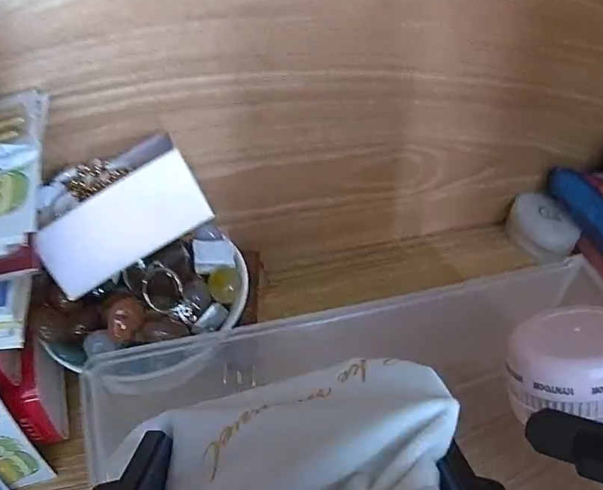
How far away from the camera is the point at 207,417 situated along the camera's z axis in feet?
0.341

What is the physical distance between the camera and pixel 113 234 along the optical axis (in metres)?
0.173

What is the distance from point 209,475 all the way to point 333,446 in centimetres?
2.9

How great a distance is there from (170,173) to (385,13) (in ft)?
0.502

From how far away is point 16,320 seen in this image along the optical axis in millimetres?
140

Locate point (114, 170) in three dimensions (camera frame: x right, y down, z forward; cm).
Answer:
(-8.9, -3.8, 20.8)

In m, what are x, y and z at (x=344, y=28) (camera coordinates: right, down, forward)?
(0.023, -0.118, 0.231)

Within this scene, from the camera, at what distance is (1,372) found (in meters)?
0.142

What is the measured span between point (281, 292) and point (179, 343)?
134 mm

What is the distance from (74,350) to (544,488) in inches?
9.61

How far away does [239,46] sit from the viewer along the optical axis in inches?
8.60

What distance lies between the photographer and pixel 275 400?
0.107 meters

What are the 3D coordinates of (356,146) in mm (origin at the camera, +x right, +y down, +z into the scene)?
(34, -62, 283)

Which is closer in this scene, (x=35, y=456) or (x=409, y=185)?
(x=35, y=456)

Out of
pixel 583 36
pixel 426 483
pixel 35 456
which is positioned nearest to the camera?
pixel 426 483

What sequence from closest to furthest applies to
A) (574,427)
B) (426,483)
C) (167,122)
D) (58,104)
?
(426,483) → (574,427) → (58,104) → (167,122)

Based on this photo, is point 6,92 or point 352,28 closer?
point 6,92

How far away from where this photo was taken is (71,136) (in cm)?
21.0

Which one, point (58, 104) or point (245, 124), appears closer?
point (58, 104)

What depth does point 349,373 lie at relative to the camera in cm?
11.5

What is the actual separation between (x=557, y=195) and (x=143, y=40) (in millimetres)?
338

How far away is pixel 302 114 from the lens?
0.841 ft

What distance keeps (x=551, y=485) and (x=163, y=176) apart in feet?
0.799
